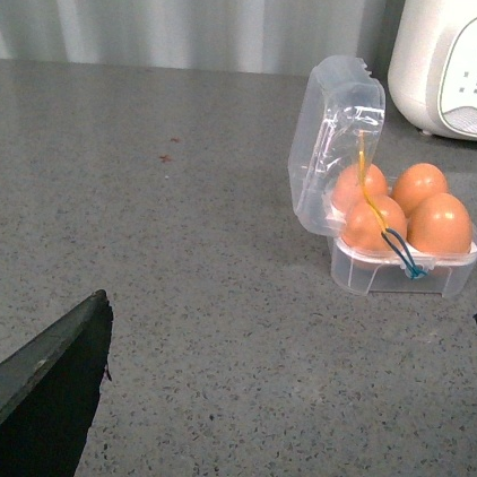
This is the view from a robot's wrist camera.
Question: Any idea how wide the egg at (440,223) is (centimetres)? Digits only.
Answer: 4.0

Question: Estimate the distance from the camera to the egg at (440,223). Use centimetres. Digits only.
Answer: 29.2

